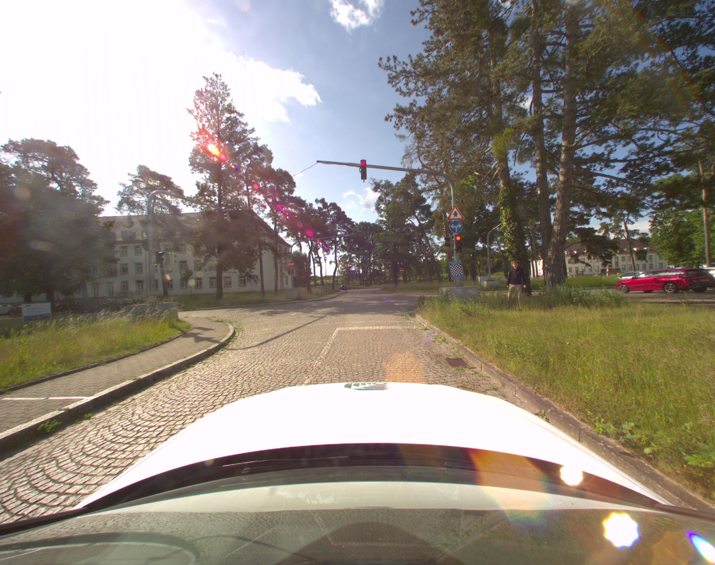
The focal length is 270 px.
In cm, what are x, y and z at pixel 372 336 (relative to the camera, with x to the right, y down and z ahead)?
(29, 155, 748)

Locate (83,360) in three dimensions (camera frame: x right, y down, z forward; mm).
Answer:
(-5848, 1646, 5610)

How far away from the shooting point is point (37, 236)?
2463cm

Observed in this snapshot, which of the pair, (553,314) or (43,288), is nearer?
(553,314)

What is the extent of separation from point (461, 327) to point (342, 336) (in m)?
3.35

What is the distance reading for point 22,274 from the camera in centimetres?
2290

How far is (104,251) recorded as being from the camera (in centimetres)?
2556

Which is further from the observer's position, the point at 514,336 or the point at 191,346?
the point at 191,346

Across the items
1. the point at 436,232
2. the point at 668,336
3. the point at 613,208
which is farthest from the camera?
the point at 436,232

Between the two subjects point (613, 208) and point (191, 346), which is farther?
point (613, 208)

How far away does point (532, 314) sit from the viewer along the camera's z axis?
26.8 ft

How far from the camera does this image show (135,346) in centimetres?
692

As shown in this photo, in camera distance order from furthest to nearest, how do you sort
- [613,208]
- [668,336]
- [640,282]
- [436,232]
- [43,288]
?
[436,232], [43,288], [640,282], [613,208], [668,336]

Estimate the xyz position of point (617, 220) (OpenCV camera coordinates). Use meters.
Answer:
(65.84, -15.48, 69.13)

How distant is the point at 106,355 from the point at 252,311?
40.2 feet

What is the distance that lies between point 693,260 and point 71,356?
378 feet

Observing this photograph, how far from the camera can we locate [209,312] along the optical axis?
62.1 feet

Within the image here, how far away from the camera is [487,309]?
9.54 metres

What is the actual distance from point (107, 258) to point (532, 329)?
35.4 m

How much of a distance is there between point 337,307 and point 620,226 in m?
88.3

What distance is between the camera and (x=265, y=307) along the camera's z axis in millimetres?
20505

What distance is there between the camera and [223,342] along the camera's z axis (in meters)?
7.89

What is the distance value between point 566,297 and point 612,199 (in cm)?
794
